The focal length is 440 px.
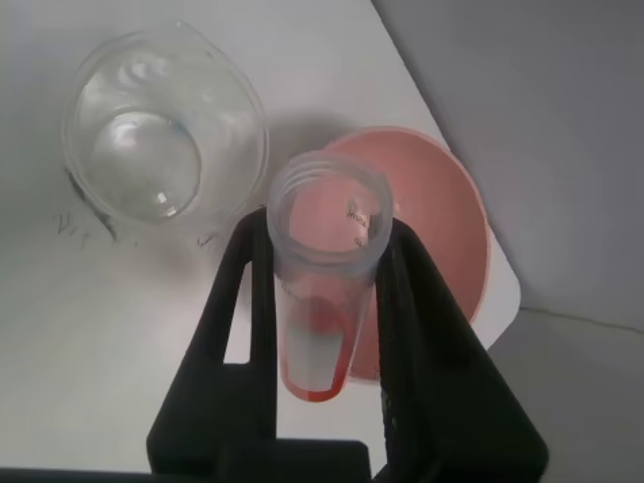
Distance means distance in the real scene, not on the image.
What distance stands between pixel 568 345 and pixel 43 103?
1.506 ft

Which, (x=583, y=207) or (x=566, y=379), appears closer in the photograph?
(x=583, y=207)

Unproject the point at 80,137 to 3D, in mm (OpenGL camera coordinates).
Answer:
(-140, 61, -244)

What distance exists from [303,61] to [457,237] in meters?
0.163

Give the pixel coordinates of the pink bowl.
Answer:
(432, 242)

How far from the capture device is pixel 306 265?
108 mm

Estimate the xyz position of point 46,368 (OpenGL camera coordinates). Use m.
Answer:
(-0.158, -0.073, -0.237)

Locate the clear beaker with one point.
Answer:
(167,141)

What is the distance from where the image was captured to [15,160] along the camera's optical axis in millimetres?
229

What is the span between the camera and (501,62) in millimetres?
296

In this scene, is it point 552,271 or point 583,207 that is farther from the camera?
point 552,271

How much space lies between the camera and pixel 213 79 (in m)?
0.281

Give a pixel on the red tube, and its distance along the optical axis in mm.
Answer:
(322, 291), 115 mm

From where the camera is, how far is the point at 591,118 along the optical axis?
27.7cm

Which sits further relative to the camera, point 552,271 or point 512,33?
point 552,271

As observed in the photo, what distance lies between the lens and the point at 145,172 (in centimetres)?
26.0

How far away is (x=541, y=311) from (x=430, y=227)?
0.606 feet

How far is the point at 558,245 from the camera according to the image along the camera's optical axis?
361 mm

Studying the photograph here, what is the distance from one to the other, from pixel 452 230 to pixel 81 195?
238 mm

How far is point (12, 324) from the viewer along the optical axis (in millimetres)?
229
